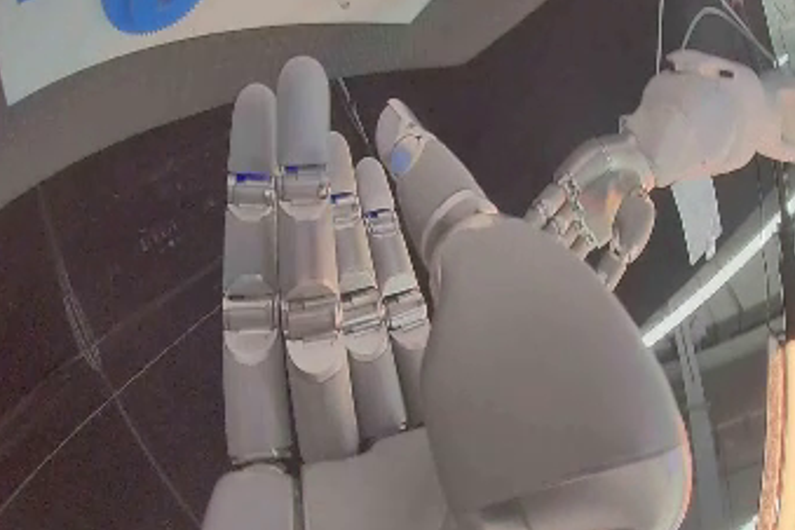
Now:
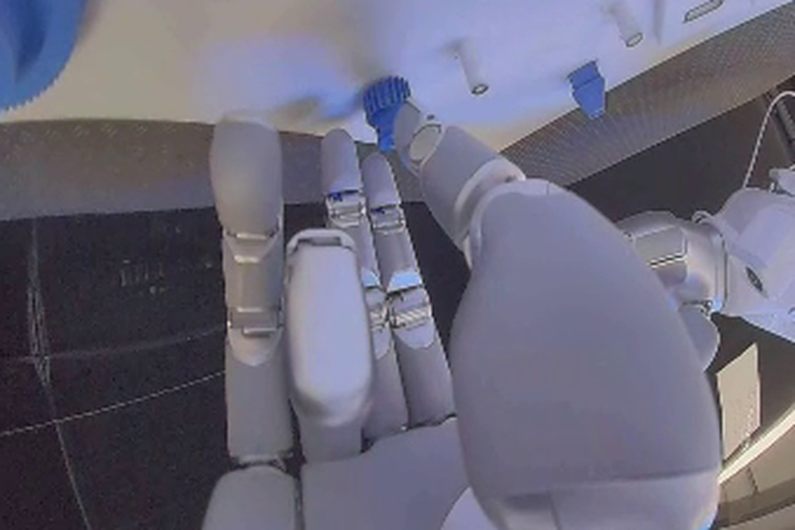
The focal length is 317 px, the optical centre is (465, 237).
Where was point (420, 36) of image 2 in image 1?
out of view
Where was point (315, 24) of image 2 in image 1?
out of view
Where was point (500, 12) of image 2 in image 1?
out of view
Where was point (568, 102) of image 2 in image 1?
out of view
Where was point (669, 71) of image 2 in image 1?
out of view
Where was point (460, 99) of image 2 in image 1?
out of view
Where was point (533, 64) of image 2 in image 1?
out of view
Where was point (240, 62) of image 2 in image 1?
out of view
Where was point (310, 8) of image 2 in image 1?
out of view
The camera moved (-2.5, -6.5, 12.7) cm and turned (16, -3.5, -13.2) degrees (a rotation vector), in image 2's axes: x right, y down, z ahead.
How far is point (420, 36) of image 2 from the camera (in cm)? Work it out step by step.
Match in image 1: out of view, so can't triangulate
Depth by eye: about 11.5 cm
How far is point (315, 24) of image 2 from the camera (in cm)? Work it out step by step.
Match in image 1: out of view, so can't triangulate
Depth by eye: about 8.9 cm
